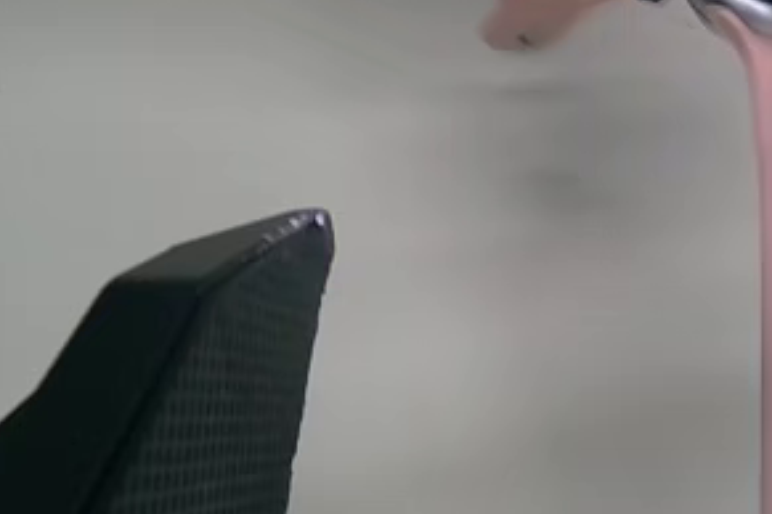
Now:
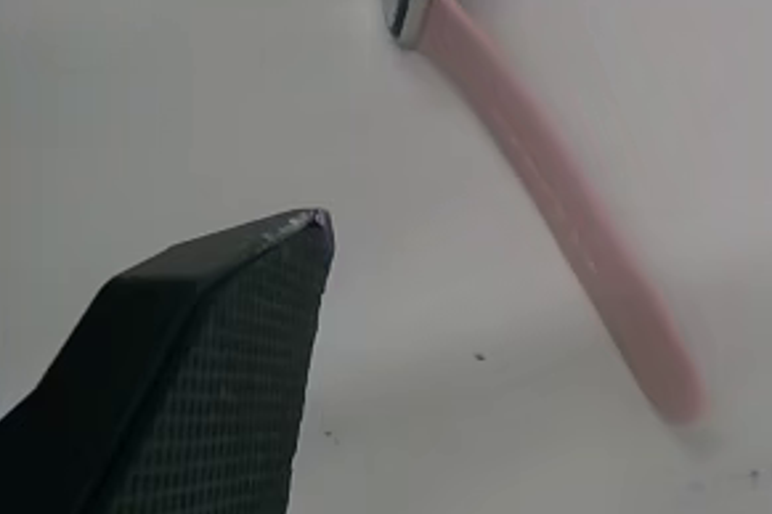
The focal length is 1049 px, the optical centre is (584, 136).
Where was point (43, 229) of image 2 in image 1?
out of view
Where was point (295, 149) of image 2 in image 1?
hidden
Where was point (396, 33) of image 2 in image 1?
hidden
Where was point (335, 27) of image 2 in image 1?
hidden
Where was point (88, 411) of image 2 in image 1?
on the gripper
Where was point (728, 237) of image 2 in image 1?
out of view
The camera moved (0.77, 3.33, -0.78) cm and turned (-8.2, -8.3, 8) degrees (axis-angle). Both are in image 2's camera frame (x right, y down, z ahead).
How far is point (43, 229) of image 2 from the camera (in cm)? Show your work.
In image 1: out of view, so can't triangulate
Estimated depth: about 21.6 cm
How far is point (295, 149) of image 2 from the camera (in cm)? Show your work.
In image 1: hidden, so can't triangulate
Estimated depth: about 22.7 cm
